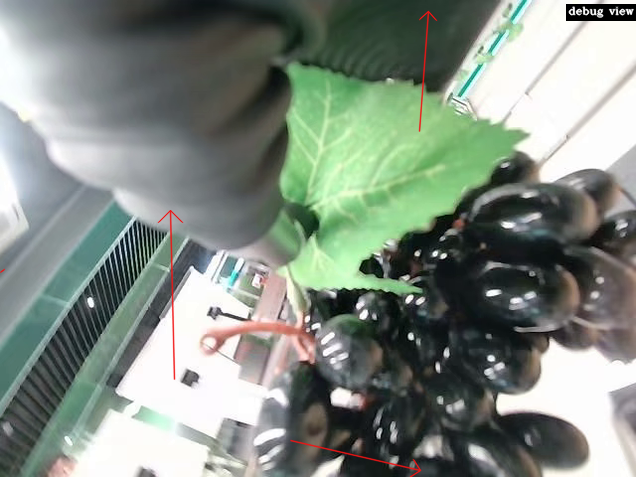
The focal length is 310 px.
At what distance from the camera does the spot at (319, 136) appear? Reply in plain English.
I'd estimate 9 centimetres.
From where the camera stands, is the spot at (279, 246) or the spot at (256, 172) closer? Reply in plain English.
The spot at (256, 172) is closest.
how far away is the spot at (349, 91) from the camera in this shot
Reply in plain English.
Estimated at 8 centimetres.
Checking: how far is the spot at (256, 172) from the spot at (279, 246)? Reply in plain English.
About 3 centimetres, straight-line.
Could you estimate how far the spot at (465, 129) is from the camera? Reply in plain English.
Approximately 8 centimetres.
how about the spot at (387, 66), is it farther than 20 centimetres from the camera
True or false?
False
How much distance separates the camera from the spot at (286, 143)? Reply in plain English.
About 7 centimetres from the camera.
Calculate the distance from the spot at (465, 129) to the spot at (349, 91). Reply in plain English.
I get 3 centimetres.
